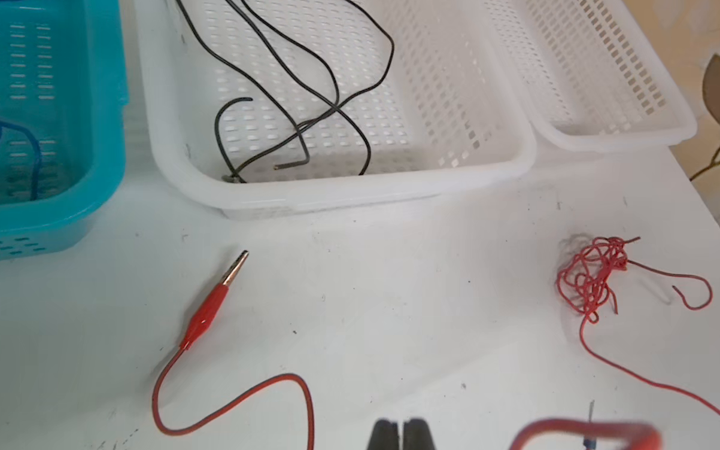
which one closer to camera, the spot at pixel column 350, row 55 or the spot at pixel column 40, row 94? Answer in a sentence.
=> When the spot at pixel column 350, row 55 and the spot at pixel column 40, row 94 are compared by distance to the camera, the closer is the spot at pixel column 40, row 94.
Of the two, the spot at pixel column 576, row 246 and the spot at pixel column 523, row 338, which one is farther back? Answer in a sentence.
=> Looking at the spot at pixel column 576, row 246 and the spot at pixel column 523, row 338, the one further back is the spot at pixel column 576, row 246.
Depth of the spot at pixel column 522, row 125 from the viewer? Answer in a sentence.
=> In this image, the depth of the spot at pixel column 522, row 125 is roughly 30.7 centimetres.
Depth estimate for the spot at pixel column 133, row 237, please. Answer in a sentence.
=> The depth of the spot at pixel column 133, row 237 is 29.2 centimetres.
